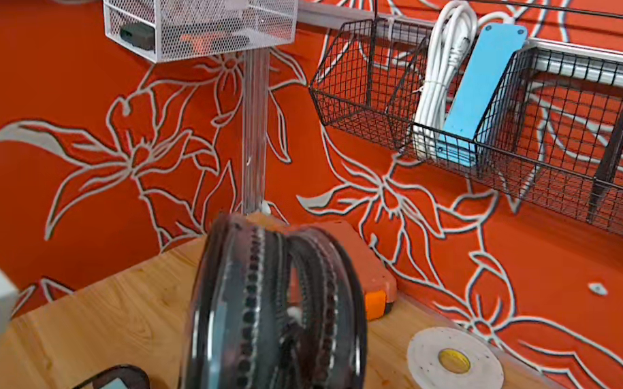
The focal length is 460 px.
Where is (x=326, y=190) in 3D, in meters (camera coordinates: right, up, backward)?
(0.028, 0.011, -0.868)

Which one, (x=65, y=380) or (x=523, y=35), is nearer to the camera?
(x=523, y=35)

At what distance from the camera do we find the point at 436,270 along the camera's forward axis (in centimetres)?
74.6

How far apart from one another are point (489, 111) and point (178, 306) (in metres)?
0.507

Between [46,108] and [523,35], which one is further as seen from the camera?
[46,108]

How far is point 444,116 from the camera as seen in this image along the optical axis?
1.795 feet

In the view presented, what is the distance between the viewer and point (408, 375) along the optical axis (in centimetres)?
62.2

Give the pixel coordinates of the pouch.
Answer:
[269,367]

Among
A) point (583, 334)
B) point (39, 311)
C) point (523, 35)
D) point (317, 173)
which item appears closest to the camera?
point (523, 35)

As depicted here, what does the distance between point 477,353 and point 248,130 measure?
22.15 inches

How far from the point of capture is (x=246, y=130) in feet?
3.054

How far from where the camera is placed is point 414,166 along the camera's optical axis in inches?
28.62

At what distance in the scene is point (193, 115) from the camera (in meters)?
0.833

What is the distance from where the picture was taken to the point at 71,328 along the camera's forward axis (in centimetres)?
64.2

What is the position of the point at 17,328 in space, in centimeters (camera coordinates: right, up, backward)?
(-40.3, -17.0, -63.4)

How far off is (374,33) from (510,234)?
12.94 inches

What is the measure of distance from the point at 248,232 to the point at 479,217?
2.042ft

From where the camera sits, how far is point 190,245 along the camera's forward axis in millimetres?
839
